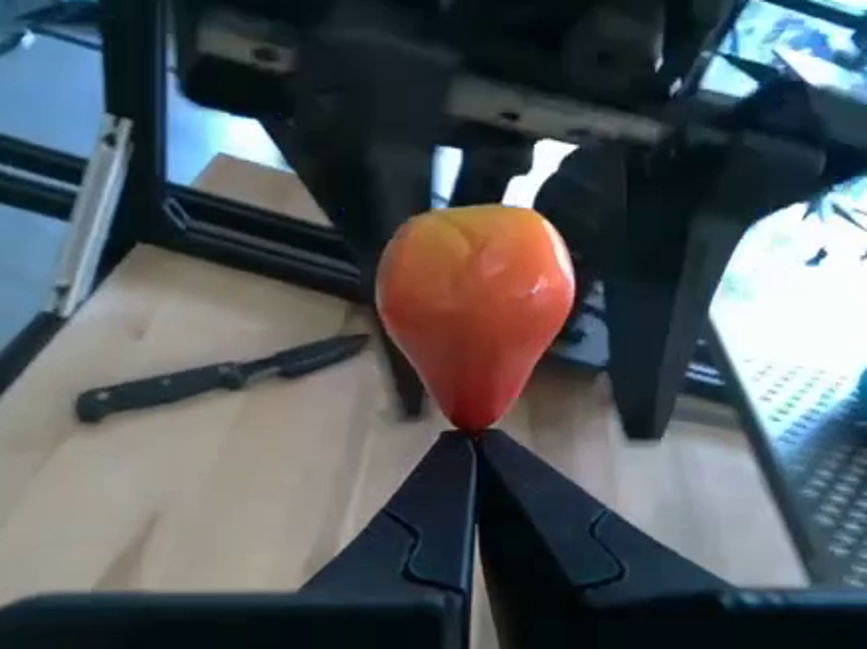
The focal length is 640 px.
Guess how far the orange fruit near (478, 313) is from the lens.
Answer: 9.3cm.
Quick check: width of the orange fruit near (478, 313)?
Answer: 3.0cm.
